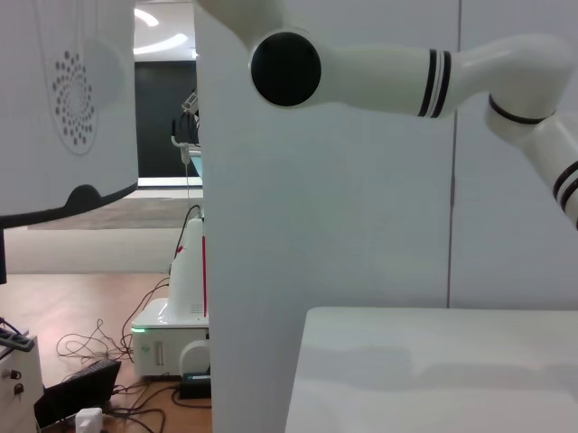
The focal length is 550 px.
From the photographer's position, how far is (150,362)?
92.39 inches

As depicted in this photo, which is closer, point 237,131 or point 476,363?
point 476,363

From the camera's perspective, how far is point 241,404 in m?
0.945

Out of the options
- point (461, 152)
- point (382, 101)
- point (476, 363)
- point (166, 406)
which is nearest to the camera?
point (382, 101)

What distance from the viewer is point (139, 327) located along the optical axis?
2328 mm

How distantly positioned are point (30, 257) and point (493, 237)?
4.220 m

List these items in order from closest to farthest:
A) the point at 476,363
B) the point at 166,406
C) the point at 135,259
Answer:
the point at 476,363, the point at 166,406, the point at 135,259

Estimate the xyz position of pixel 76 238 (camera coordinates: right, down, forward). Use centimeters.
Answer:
(-186.3, 16.8, 468.8)

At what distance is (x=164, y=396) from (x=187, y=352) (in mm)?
199

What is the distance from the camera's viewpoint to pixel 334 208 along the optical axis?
33.72 inches

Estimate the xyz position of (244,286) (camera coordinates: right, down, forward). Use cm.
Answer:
(-8.4, 11.1, 89.8)

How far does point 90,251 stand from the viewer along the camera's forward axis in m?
4.452

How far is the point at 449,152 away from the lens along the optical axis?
82.4 cm

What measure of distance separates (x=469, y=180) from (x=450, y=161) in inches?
1.59

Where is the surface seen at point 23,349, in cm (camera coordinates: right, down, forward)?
(-86.1, 41.4, 174.8)

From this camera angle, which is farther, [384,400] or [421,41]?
[421,41]

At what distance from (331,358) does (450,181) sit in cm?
33.9

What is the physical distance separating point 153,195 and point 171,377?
3.060 meters

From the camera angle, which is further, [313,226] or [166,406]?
[166,406]

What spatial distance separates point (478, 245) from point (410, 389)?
33.2 cm

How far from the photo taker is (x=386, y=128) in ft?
2.696

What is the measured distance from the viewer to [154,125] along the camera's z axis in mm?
4679

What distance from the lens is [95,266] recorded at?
4.171 m
